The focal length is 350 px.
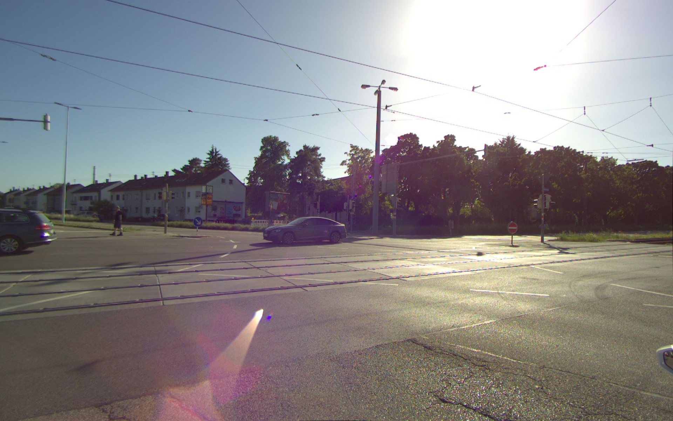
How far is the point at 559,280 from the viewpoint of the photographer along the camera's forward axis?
8.01 m

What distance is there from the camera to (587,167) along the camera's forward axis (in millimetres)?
60626

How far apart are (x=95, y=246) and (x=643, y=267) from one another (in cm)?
1890

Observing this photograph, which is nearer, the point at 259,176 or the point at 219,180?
the point at 219,180

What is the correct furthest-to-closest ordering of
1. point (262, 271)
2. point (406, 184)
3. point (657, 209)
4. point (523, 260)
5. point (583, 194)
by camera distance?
point (657, 209) → point (583, 194) → point (406, 184) → point (523, 260) → point (262, 271)

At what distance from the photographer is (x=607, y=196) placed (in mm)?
62440

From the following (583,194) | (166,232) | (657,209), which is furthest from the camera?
(657,209)

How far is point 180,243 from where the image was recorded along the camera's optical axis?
15226 millimetres

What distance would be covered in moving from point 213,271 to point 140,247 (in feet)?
22.7

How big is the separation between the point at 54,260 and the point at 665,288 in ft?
50.5

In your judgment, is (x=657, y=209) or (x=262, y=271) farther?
(x=657, y=209)

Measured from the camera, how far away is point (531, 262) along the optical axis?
1080 cm

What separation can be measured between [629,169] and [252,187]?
71.0 meters

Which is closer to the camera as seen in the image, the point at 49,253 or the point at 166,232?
the point at 49,253

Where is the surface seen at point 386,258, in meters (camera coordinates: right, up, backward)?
(1.59, -1.45, -11.63)

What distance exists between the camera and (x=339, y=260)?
10775 millimetres

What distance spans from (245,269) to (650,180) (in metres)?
79.6

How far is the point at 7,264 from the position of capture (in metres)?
9.17

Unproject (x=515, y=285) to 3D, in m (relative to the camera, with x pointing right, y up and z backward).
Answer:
(3.75, -1.48, -7.33)

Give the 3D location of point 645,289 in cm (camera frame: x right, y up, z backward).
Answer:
(634, -152, -714)

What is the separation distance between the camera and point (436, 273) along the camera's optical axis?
868 centimetres

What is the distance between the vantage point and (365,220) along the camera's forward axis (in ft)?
172

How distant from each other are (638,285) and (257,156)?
76.4 metres
